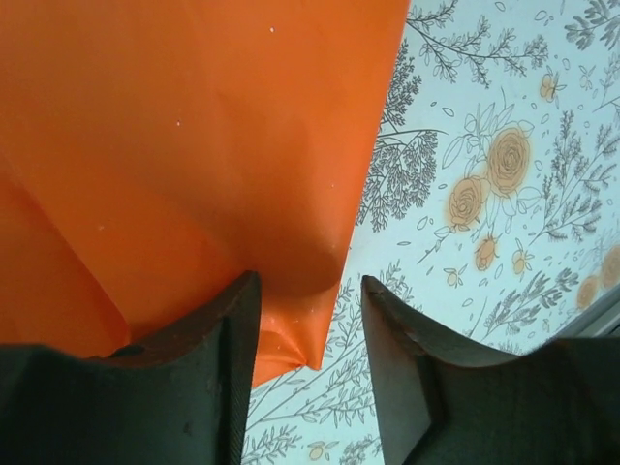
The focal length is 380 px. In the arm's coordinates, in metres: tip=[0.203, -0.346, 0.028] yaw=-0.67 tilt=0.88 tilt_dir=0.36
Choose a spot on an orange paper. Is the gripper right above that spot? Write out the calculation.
Orange paper: pixel (188, 139)
Spot straight below the gripper: (301, 277)
Offset right in the picture ≈ -0.044 m
Offset up in the picture ≈ 0.053 m
Picture right, in the arm's axes = (cos(yaw), sin(yaw)) = (cos(-0.67), sin(-0.67)) = (0.784, -0.621)
Picture up, in the arm's axes = (-sin(yaw), cos(yaw)) = (0.621, 0.784)
Move = offset right × picture right + offset up × picture up = -0.044 × (0.784, -0.621) + 0.053 × (0.621, 0.784) = (-0.002, 0.069) m
Goal = tip + move = (0.203, -0.346) + (-0.002, 0.069) = (0.201, -0.277) m
Length of the move = √((-0.002)² + 0.069²) = 0.069 m
Lined up (within 0.02 m)? 0.069 ≥ 0.02, so no
